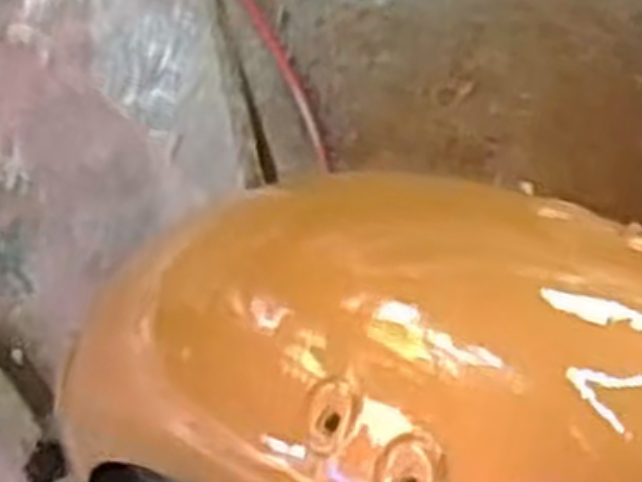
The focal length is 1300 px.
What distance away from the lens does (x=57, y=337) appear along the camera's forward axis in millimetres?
683

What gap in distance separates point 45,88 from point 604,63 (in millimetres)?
934

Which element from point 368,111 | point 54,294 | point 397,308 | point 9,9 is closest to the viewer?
point 397,308

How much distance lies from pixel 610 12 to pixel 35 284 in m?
1.03

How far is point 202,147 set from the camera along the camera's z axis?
0.72m

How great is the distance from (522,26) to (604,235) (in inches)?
48.95

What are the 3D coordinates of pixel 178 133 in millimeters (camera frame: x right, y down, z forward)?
(-77, -59, 729)

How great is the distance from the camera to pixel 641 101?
1511 mm

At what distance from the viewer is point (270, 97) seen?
155.8 cm

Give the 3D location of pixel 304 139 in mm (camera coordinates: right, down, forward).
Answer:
(-18, -119, 1536)

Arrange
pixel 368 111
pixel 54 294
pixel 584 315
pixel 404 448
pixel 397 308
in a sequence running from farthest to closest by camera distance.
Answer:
pixel 368 111, pixel 54 294, pixel 397 308, pixel 584 315, pixel 404 448

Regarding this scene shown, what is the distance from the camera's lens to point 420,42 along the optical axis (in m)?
1.57

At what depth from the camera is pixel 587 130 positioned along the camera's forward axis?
59.34 inches

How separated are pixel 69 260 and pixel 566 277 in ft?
1.30

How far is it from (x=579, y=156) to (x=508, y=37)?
0.570 feet

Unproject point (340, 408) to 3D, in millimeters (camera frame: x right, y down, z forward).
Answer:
(5, 42, 332)

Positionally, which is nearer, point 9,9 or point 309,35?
point 9,9

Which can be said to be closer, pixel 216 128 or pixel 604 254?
pixel 604 254

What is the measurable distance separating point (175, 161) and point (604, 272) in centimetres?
40.2

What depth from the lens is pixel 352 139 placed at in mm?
1539

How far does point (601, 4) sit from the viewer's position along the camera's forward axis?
156.1 cm

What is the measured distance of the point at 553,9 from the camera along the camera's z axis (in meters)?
1.57

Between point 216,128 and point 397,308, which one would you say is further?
point 216,128
